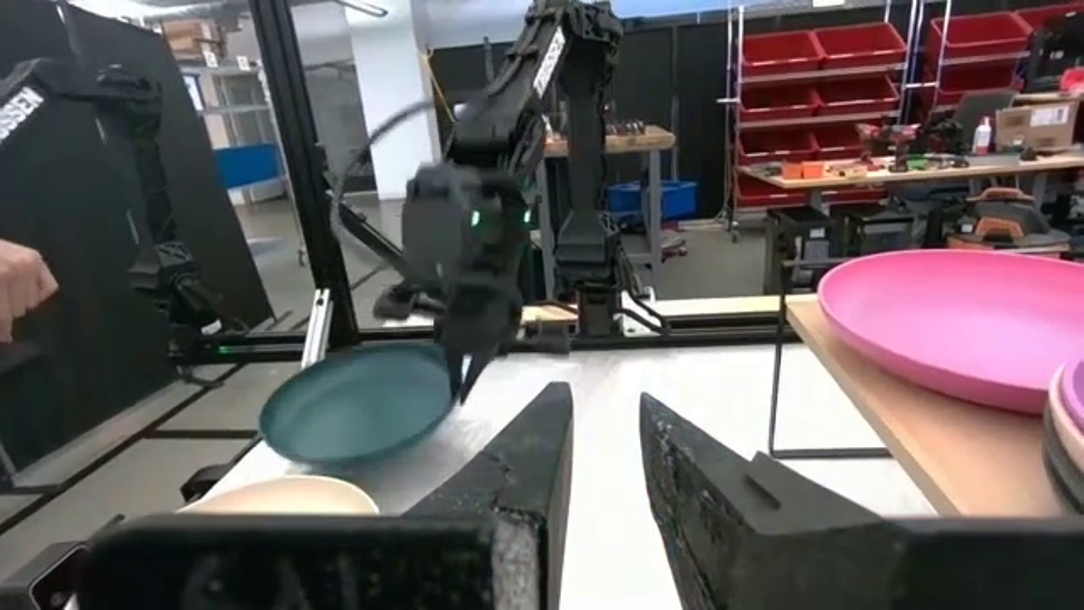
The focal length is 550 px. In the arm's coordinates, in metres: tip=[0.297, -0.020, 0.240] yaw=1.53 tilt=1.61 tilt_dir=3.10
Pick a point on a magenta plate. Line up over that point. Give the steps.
Magenta plate: at (961, 316)
Spot straight below the gripper: below the picture
Offset right in the picture ≈ 0.262 m
Offset up in the picture ≈ 0.249 m
Picture right, in the arm's axes = (cos(yaw), sin(yaw)) = (cos(1.53), sin(1.53)) = (0.041, 0.999)
Picture up, in the arm's axes = (-sin(yaw), cos(yaw)) = (-0.999, 0.041)
Move = offset right × picture right + offset up × picture up = 0.262 × (0.041, 0.999) + 0.249 × (-0.999, 0.041) = (-0.238, 0.272) m
Goal = tip + move = (0.297, -0.020) + (-0.238, 0.272) = (0.059, 0.252) m
Length of the move = √((-0.238)² + 0.272²) = 0.361 m
Already lined up (within 0.02 m)? 0.361 ≥ 0.02, so no
